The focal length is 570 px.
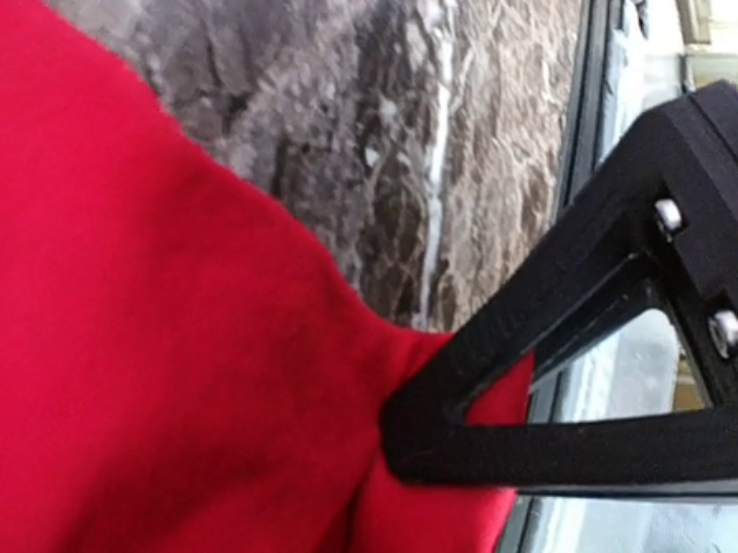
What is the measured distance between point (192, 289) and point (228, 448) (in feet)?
0.073

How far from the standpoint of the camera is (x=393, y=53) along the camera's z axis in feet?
0.364

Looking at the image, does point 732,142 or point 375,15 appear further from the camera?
point 375,15

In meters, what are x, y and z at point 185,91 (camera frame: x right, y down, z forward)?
(-0.025, -0.025, 0.072)

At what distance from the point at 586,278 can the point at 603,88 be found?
0.701 feet

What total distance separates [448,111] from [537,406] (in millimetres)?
114

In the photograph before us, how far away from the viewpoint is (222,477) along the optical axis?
7.3 centimetres

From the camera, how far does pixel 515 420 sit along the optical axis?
0.091m

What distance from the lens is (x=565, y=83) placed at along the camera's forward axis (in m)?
0.208

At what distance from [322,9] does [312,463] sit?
7.7cm

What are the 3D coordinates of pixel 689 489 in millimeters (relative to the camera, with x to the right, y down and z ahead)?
(45, 30, 67)

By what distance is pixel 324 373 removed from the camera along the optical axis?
0.089 meters

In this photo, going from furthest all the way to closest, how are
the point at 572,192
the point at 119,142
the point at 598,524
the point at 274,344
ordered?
1. the point at 598,524
2. the point at 572,192
3. the point at 274,344
4. the point at 119,142

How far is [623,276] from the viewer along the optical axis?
91 millimetres

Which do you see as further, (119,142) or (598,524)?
(598,524)

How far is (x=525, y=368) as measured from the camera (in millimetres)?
93

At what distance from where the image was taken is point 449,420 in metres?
0.093

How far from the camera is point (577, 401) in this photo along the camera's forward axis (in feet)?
0.726

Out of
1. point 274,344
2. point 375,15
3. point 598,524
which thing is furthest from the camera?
point 598,524

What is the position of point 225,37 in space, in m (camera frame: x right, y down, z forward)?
(-0.021, -0.035, 0.076)

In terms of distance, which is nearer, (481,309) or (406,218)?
(481,309)

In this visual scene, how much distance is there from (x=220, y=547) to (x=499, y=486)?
44mm

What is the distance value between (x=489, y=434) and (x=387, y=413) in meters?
0.021
